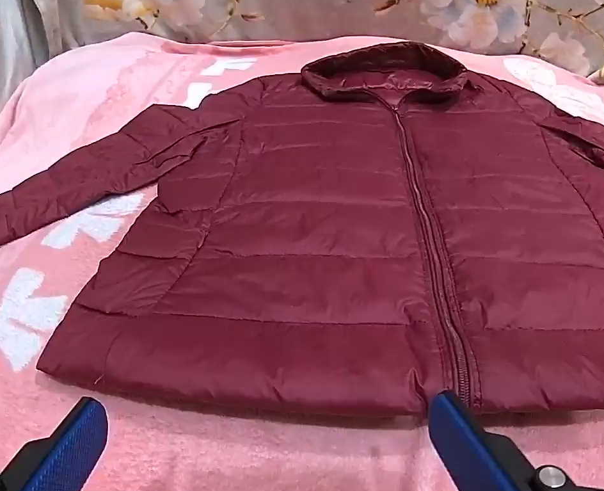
Can you tell if the point at (403, 70) is closer to the camera than the point at (224, 338)?
No

Is the point at (102, 269) nearer than 12 cm to the camera or not?
No

is the point at (128, 114) behind the point at (207, 216) depth-wise
Yes

From this vantage point, how far off is the point at (279, 371) in cm? Use a full sentence.
The point at (279, 371) is at a depth of 20.1 cm.

What's the range from the camera to the point at (3, 6) in cm? Use a full sentence.
The picture puts the point at (3, 6) at a depth of 50.7 cm.

how far the point at (403, 70) from the point at (128, 114)
Answer in cm. Use a full sentence.
Measured point to point, the point at (403, 70) and the point at (128, 114) are 45.2 cm apart.

